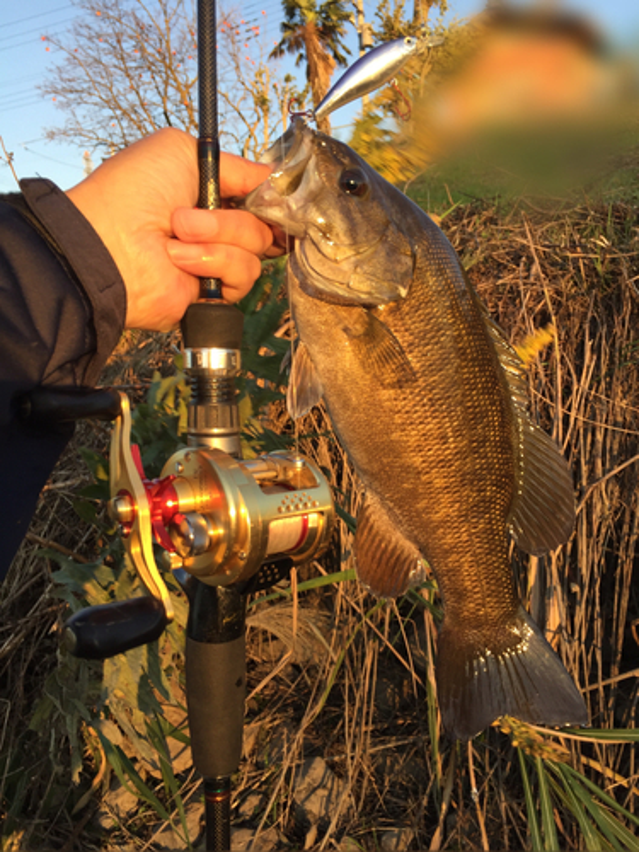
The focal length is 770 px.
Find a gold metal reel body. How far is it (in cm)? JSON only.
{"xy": [217, 512], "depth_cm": 33.2}
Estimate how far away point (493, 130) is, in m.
0.453
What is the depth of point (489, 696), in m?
0.383
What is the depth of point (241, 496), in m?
0.332
